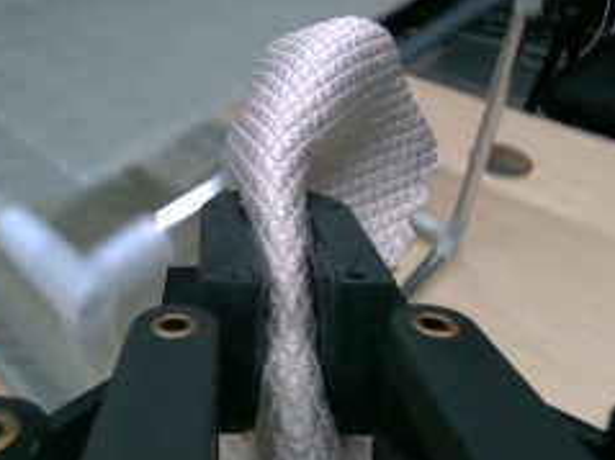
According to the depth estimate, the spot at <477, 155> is 35.5 cm from the camera.
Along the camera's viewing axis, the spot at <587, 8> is 105.9 cm out.
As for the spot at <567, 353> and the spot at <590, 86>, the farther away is the spot at <590, 86>.
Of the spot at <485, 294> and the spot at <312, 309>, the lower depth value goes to the spot at <312, 309>.
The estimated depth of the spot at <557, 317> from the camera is 36.9 cm.
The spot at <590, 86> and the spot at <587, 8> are 15.2 cm apart.
